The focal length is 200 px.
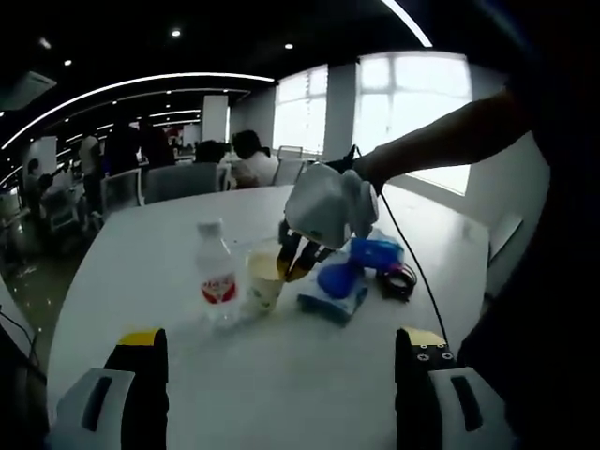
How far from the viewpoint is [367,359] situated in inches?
9.37

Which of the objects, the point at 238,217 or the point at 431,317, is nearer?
the point at 431,317

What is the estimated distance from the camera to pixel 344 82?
225.7 cm

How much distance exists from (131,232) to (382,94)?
2.888 m

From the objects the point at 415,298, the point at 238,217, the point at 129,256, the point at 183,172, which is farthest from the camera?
the point at 183,172

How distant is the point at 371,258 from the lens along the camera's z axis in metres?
0.405

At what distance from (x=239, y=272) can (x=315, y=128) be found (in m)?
3.377

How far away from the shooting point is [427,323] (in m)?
0.279

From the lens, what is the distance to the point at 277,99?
369.9 centimetres

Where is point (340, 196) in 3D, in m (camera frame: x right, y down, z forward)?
(0.042, -0.036, 0.174)

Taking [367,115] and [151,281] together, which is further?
[367,115]

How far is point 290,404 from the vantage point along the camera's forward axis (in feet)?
0.601

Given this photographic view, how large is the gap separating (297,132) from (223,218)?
3481 mm

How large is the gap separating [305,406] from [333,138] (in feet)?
10.518

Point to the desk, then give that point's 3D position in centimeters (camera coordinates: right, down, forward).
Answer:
[281,375], at (-1.7, 18.7, 22.2)

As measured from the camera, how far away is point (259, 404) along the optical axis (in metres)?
0.181

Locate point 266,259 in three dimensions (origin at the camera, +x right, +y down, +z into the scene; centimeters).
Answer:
(-4.4, 3.6, 32.2)

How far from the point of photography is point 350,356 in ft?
0.806
